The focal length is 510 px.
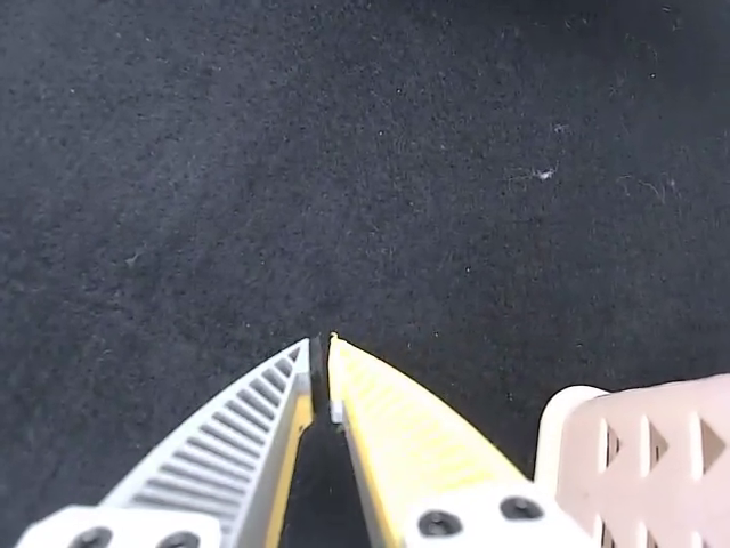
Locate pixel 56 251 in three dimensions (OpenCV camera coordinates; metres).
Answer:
(-0.108, -0.007, 0.182)

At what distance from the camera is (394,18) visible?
0.847ft

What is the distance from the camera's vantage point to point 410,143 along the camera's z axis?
0.23 m

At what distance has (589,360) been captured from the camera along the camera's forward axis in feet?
0.66

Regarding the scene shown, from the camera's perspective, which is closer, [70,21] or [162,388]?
[162,388]

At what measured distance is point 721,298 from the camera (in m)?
0.23

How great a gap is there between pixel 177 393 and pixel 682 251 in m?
0.22

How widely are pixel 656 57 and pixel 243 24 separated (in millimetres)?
221

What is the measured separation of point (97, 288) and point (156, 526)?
129 mm

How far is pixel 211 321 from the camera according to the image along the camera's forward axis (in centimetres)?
18.2

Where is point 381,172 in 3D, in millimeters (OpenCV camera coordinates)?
(8, -42, 220)

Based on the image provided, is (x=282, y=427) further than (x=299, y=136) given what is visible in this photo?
No

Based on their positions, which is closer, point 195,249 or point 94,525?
point 94,525

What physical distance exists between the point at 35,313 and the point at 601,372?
206mm

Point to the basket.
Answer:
[638,456]

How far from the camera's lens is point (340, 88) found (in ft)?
0.77

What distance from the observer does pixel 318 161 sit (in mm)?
216

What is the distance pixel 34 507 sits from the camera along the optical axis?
5.94 inches
